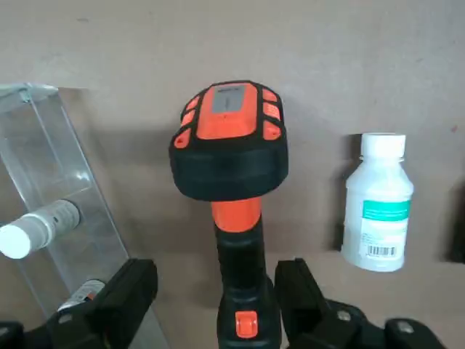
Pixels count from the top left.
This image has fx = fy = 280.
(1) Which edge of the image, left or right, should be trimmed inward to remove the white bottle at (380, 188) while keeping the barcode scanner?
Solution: Right.
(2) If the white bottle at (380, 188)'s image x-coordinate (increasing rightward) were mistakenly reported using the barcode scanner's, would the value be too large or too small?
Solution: Too small.
